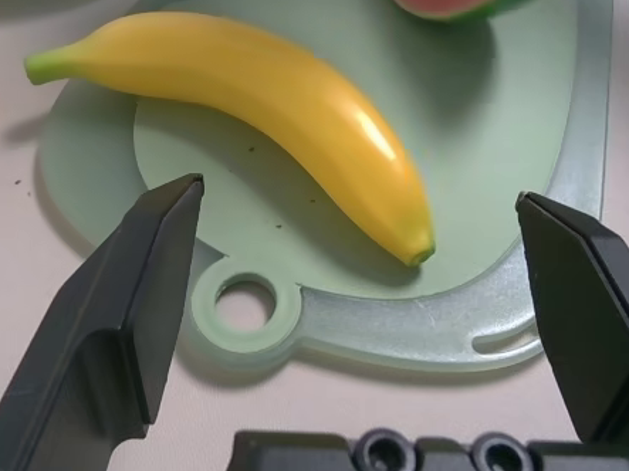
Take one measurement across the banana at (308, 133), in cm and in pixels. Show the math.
True size ≈ 13.1 cm
Opposite edges: (98, 31), (422, 189)
Apparent size = sqrt((422 - 98)^2 + (189 - 31)^2) = 360 px
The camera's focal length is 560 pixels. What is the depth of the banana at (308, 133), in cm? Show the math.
Depth = focal length * true size / apparent size = 560 * 13.1 / 360 = 20.4 cm
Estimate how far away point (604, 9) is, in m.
0.285
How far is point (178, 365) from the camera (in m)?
0.166
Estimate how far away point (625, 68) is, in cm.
26.0
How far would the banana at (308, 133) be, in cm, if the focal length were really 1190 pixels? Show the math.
Depth = focal length * true size / apparent size = 1190 * 13.1 / 360 = 43.3 cm
